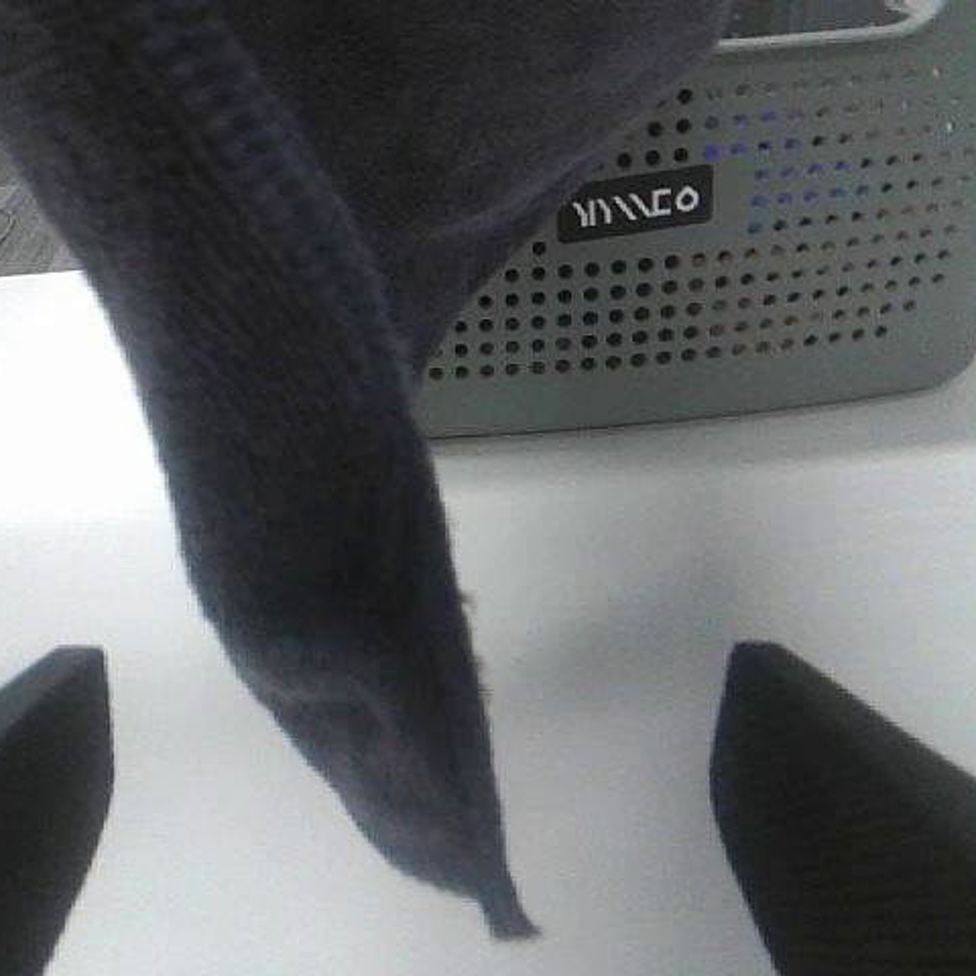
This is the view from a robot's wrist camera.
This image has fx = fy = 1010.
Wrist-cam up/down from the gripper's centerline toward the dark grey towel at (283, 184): up
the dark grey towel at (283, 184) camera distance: 10cm
